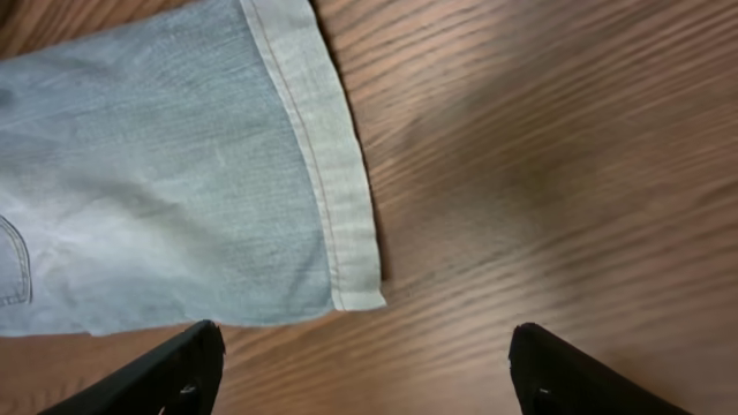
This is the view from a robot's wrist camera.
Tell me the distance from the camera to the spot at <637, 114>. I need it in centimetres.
about 17.8 cm
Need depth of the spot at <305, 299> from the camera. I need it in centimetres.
about 25.7 cm
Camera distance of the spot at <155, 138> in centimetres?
about 25.3 cm
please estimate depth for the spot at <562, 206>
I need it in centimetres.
about 20.0 cm
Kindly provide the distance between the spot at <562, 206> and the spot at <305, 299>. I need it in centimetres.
about 17.0 cm
